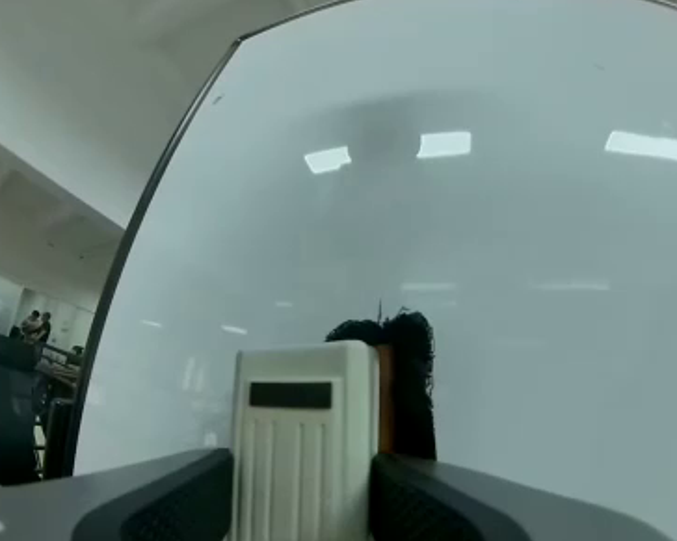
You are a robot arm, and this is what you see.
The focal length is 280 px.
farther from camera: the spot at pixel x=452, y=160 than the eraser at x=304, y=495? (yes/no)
Yes
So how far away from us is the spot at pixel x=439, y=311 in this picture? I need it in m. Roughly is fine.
0.12 meters.
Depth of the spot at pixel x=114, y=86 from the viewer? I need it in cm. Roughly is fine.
Somewhere near 163 centimeters.
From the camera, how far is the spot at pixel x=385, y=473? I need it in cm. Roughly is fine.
About 7 centimeters from the camera.
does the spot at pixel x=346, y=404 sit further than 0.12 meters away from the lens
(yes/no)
No
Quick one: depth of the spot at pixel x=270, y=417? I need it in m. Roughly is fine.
The spot at pixel x=270, y=417 sits about 0.08 meters away.
